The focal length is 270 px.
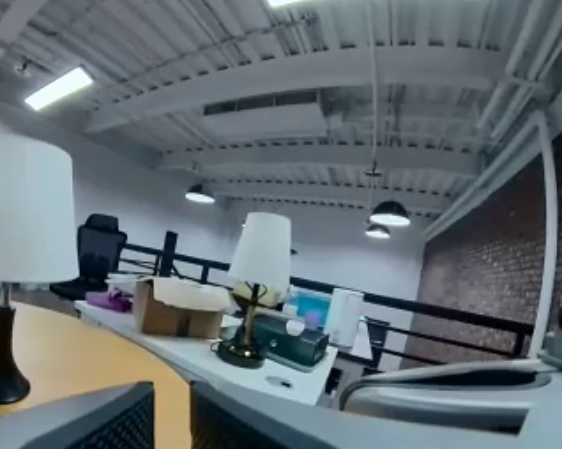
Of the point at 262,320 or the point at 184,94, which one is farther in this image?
the point at 184,94

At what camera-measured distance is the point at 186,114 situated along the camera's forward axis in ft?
11.64

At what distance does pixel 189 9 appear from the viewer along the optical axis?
72.65 inches

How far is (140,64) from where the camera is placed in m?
2.47

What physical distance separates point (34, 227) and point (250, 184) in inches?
218.49

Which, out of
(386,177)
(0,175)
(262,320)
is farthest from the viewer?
(386,177)

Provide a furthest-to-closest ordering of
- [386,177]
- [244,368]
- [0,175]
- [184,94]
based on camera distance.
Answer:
1. [386,177]
2. [184,94]
3. [244,368]
4. [0,175]

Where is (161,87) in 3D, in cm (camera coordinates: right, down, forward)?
(-133.1, -174.7, 290.0)

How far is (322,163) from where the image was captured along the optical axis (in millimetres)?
4114

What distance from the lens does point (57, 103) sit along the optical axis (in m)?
2.84

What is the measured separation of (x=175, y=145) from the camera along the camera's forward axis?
15.487 ft

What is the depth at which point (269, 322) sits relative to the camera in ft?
2.78

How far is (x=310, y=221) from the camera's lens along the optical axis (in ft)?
19.24

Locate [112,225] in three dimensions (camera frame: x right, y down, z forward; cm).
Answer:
(-156.2, -1.7, 216.4)

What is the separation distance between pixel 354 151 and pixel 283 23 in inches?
88.97

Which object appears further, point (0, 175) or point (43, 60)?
point (43, 60)

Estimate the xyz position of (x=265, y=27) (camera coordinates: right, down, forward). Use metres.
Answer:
(-0.001, -1.677, 2.107)

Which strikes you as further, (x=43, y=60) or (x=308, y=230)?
(x=308, y=230)

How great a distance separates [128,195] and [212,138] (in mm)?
1918

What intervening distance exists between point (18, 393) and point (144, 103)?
141.23 inches

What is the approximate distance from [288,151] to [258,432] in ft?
14.36

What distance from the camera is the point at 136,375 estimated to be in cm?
41.7

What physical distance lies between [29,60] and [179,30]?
149.4 cm
